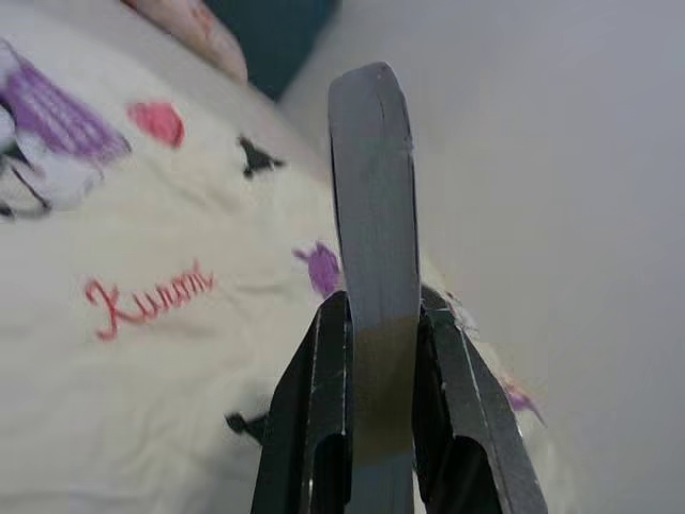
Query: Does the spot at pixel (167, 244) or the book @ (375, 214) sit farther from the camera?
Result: spot at pixel (167, 244)
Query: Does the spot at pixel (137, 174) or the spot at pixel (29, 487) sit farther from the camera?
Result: spot at pixel (137, 174)
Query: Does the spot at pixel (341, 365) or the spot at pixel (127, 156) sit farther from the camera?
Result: spot at pixel (127, 156)
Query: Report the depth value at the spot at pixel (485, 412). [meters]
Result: 0.070
